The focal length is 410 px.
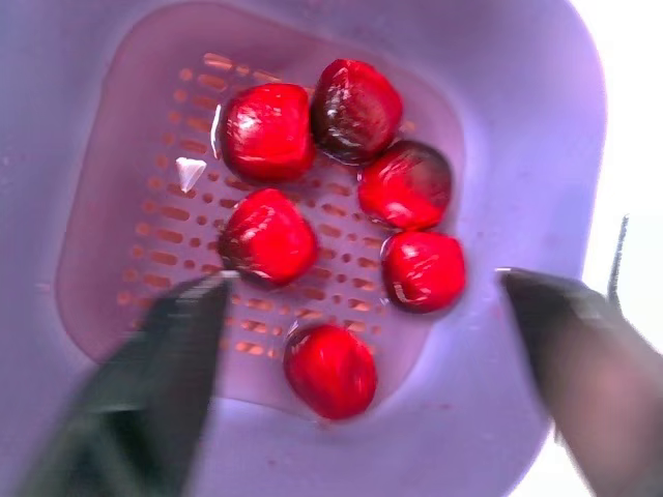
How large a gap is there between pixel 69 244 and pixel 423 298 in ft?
0.39

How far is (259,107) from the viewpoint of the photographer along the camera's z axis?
126 mm

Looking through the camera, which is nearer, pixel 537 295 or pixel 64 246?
pixel 537 295

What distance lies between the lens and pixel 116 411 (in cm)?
5.6

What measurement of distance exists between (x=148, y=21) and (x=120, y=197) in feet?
0.18

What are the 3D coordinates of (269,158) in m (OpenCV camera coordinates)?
(-0.019, -0.029, 0.128)

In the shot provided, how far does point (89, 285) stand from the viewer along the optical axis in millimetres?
132

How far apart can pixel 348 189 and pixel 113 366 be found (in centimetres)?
10.9

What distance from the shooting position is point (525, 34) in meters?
0.12

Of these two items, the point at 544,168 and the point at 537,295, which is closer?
the point at 537,295

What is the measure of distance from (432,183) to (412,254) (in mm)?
26

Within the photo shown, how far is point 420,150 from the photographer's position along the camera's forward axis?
0.476 ft

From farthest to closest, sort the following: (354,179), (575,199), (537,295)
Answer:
(354,179) → (575,199) → (537,295)

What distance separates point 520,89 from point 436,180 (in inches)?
1.55

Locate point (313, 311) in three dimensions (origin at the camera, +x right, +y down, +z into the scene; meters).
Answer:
(-0.006, 0.023, 0.154)

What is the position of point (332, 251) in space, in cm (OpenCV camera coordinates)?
(0.1, 0.1, 15.5)

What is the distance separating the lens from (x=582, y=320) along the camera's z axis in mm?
70

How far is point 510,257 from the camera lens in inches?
5.61

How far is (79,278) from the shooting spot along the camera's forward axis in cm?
13.1

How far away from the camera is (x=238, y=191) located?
0.14m

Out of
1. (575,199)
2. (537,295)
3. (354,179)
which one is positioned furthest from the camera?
(354,179)
